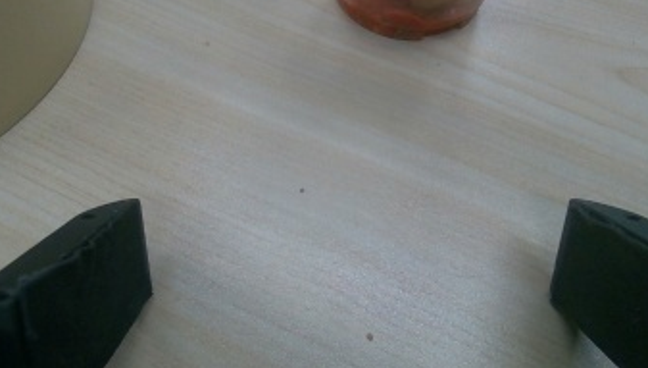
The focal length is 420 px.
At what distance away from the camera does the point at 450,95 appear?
0.401 ft

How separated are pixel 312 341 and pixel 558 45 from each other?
116mm

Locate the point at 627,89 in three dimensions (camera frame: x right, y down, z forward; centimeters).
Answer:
(8.9, -2.8, 12.5)

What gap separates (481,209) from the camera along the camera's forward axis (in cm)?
10.6

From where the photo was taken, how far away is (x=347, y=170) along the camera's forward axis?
0.110m

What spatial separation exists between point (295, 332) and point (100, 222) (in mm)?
47

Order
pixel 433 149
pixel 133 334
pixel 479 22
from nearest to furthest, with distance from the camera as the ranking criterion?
pixel 133 334
pixel 433 149
pixel 479 22

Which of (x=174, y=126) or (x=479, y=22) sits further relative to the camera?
(x=479, y=22)

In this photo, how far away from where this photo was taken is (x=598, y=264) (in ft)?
0.238

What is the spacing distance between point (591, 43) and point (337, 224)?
10.1cm

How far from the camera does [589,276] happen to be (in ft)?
0.245

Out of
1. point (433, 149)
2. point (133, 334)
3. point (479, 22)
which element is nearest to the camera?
point (133, 334)

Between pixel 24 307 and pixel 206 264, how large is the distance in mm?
49

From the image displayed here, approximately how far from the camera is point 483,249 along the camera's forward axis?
0.102m

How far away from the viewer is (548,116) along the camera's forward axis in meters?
0.120

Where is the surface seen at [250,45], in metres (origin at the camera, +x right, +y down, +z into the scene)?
(-0.023, -0.043, 0.129)

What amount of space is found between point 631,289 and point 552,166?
5.2 centimetres

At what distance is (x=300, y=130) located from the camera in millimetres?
116

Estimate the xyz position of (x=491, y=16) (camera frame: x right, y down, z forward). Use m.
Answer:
(0.054, -0.055, 0.137)

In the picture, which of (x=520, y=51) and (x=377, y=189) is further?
(x=520, y=51)

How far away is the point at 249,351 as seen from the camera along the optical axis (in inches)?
3.55

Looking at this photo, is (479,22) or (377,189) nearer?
(377,189)
